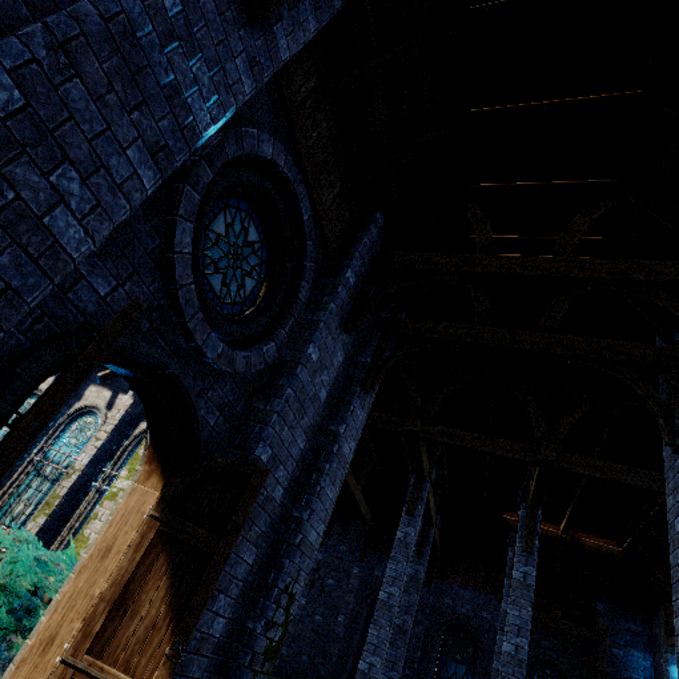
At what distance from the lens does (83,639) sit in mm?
3143

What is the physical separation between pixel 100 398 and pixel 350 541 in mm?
12967

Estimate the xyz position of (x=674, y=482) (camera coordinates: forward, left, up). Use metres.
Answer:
(6.02, -4.40, -1.92)

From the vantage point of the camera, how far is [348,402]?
24.1 ft

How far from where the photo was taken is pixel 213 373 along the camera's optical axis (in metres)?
4.35

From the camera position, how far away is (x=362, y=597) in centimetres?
1816

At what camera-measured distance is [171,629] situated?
3.37 m

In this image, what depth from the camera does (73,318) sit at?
9.40ft

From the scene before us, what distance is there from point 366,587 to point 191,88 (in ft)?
65.4

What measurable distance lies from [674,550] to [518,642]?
6.34 m

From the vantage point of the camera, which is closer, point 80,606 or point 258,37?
point 80,606

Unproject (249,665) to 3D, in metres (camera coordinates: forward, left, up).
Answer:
(5.09, 1.13, -4.02)

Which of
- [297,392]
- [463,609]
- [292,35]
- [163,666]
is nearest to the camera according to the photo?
[163,666]

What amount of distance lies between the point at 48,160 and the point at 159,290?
4.69 ft

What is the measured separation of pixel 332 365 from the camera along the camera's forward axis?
6202mm

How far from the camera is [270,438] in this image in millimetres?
4836

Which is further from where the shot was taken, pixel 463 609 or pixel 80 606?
pixel 463 609

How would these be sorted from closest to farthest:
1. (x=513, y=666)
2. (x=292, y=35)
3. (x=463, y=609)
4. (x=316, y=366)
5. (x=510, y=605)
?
1. (x=292, y=35)
2. (x=316, y=366)
3. (x=513, y=666)
4. (x=510, y=605)
5. (x=463, y=609)

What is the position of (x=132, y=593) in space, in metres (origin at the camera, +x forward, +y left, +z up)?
(3.41, 1.76, -2.14)

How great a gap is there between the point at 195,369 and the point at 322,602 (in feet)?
59.4

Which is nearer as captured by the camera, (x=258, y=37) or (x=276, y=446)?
(x=258, y=37)

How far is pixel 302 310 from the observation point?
5.74 meters

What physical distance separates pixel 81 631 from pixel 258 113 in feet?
16.5
